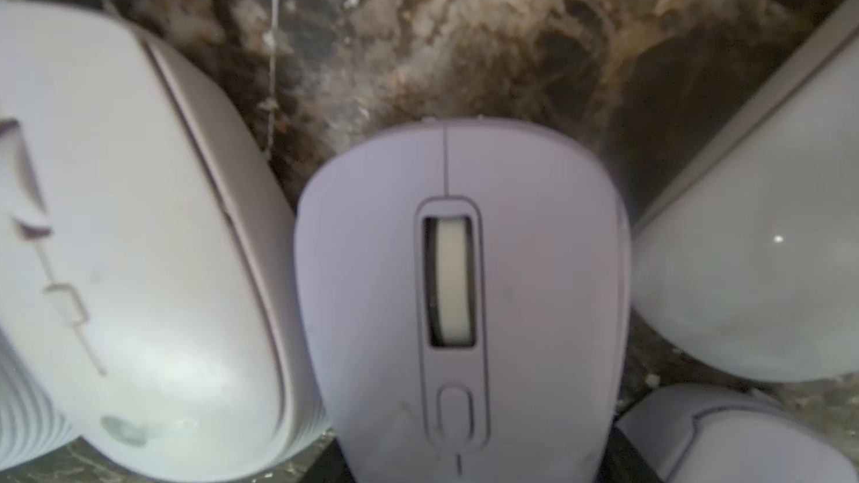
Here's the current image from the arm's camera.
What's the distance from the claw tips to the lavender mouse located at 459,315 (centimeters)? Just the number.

5.0

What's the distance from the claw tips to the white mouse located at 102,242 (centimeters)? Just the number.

8.4

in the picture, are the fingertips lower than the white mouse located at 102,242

yes

